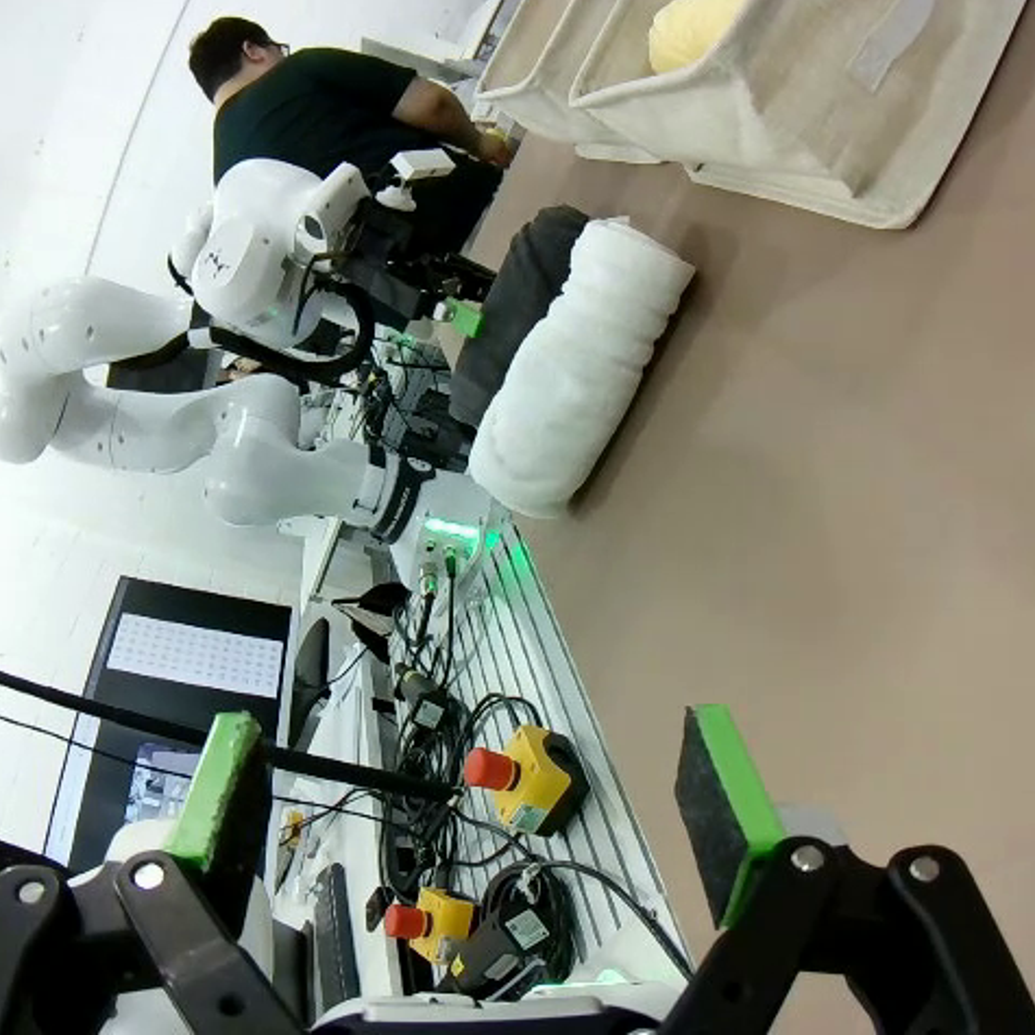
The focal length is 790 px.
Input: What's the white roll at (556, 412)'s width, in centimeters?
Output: Around 8.4 centimeters
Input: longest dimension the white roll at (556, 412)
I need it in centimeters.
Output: Around 20.6 centimeters
